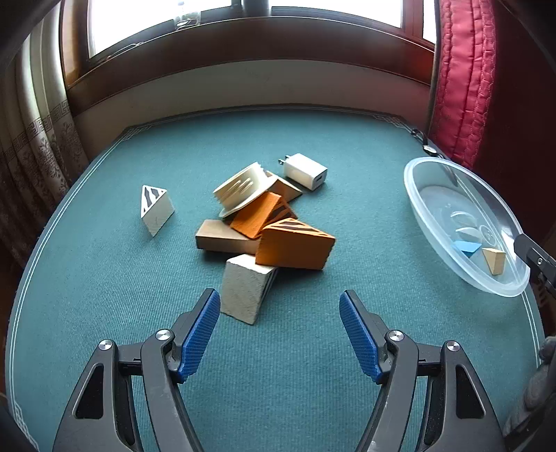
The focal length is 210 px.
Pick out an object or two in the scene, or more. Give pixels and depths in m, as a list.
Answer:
- cream slotted disc (243, 189): 0.173 m
- orange wedge (295, 247): 0.154 m
- white USB charger (305, 171): 0.225 m
- green table (104, 295): 0.149 m
- cream block (243, 288): 0.142 m
- tan slab (222, 240): 0.171 m

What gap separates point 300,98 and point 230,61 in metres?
0.190

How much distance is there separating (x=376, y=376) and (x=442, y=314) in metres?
0.134

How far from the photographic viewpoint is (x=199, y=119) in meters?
0.400

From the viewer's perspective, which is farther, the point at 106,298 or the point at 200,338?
the point at 106,298

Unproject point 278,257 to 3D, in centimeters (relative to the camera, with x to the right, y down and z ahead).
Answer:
(0.0, 1.6, 15.4)

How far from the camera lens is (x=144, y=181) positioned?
26.0 centimetres

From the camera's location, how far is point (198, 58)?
0.334 m

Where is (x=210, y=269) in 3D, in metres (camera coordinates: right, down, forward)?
(-0.057, 0.029, 0.172)

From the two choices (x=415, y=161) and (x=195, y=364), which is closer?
(x=195, y=364)

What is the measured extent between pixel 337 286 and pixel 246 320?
0.075m

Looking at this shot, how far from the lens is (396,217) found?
211 millimetres

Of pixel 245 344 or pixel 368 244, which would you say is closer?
pixel 245 344

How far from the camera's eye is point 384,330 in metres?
0.078

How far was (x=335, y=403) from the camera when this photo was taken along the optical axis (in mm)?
105

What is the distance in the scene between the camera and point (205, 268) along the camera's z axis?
17.3 centimetres

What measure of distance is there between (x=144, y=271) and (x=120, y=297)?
3.6cm

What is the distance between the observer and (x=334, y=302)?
0.153 meters
